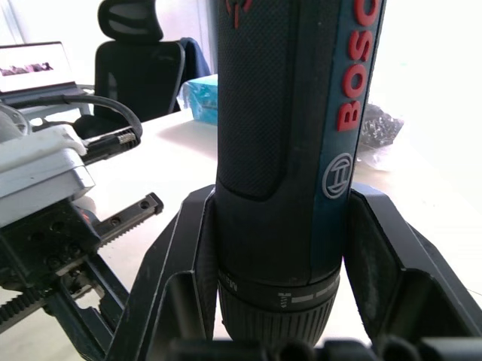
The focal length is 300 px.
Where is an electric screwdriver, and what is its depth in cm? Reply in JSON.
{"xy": [297, 58], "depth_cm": 5.8}
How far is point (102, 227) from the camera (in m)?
0.154
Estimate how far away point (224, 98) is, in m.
0.069
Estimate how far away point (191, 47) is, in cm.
98.0
